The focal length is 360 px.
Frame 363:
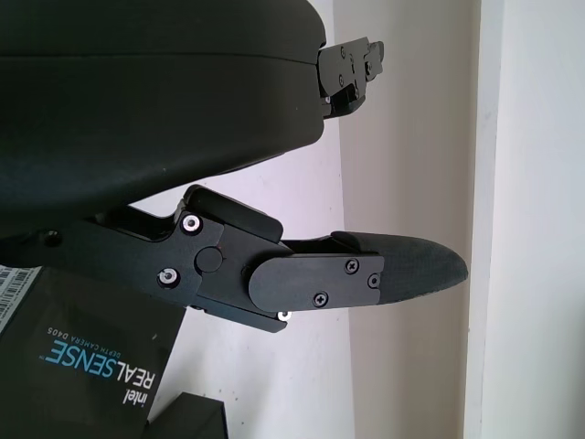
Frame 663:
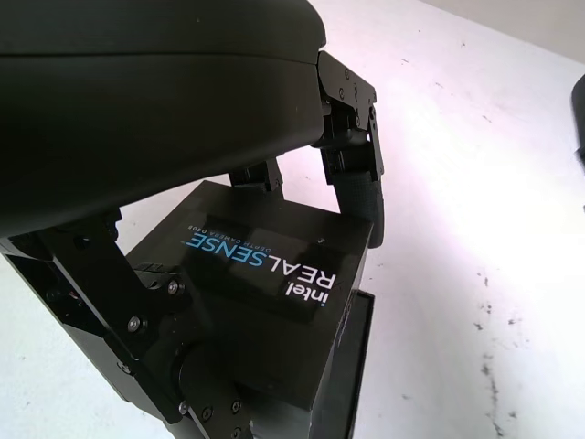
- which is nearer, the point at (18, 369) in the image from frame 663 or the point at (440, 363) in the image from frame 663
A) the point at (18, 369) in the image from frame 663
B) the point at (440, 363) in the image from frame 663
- A) the point at (18, 369) in the image from frame 663
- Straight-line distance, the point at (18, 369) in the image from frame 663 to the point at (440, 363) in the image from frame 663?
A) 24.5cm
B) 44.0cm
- A) 24.5cm
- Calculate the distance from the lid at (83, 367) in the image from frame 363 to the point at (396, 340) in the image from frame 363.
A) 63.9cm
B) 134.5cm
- A) 63.9cm
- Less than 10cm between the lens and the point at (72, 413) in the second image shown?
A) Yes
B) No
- B) No
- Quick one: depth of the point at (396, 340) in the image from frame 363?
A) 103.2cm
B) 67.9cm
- B) 67.9cm
